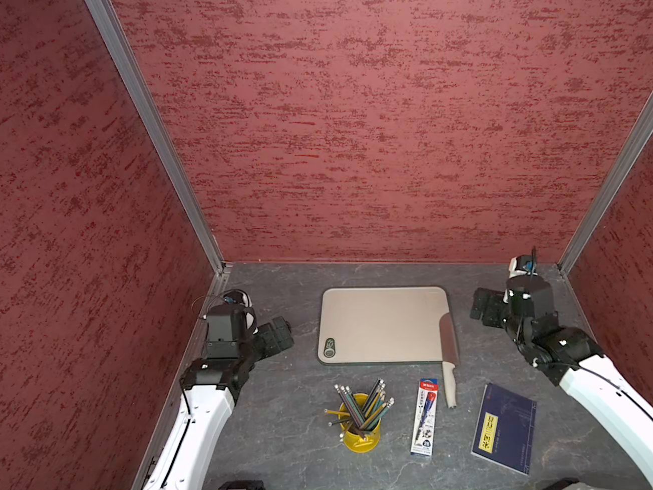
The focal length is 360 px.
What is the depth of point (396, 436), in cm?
87.3
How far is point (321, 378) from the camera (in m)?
0.97
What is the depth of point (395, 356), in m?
1.00
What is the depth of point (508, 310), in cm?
61.4
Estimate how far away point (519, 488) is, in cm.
80.8
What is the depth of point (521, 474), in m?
0.82
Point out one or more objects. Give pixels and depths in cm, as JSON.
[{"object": "dark blue notebook", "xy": [504, 434], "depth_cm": 87.0}, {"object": "pencils bunch in cup", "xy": [360, 422], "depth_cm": 81.6}, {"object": "yellow pencil cup", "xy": [354, 440], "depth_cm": 78.3}, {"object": "red blue pencil box", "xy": [426, 403], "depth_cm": 90.6}]
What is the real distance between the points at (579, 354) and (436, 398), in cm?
45.5
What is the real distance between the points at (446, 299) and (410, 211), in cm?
29.4
